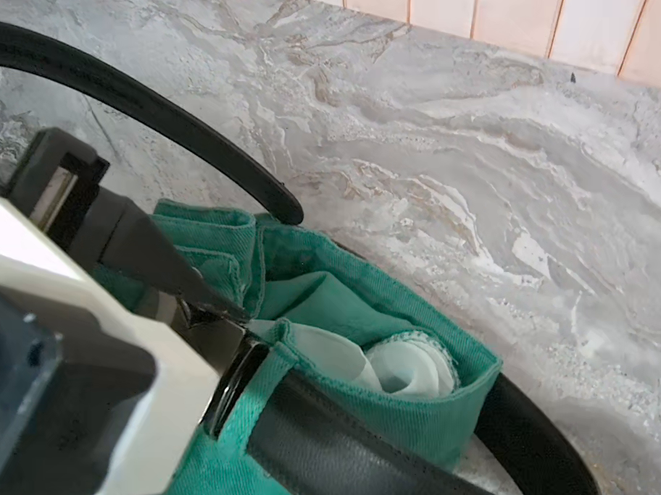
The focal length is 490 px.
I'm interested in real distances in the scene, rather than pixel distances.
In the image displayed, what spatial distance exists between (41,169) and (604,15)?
1.419 feet

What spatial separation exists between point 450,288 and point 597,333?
0.305ft

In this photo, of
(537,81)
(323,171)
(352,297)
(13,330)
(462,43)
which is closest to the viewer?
(13,330)

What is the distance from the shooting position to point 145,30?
0.557 m

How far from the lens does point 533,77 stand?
427 mm

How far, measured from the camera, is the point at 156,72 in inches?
19.84

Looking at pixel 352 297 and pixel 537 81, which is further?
pixel 537 81

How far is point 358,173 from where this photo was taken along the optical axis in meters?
0.384

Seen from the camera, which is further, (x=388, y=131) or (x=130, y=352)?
(x=388, y=131)

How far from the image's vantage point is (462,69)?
1.473 feet

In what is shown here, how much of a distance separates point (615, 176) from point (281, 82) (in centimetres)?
30.3

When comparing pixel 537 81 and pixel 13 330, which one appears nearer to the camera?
pixel 13 330

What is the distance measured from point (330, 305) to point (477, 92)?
26.8cm

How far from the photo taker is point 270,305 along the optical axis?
26.6 centimetres

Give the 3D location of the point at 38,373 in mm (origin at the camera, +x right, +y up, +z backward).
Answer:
(-52, -22, -95)

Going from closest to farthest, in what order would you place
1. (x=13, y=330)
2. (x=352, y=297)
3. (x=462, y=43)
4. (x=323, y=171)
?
1. (x=13, y=330)
2. (x=352, y=297)
3. (x=323, y=171)
4. (x=462, y=43)

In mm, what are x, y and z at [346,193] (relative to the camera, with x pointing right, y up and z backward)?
(13, 38, -373)

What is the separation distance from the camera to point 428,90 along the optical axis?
1.428 feet

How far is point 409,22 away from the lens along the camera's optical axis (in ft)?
1.676

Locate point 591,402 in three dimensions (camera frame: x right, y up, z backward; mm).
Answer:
(145, -81, -252)

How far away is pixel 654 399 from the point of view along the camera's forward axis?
0.247 meters

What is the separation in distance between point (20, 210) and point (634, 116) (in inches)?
16.53

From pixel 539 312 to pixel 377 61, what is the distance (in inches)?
11.32
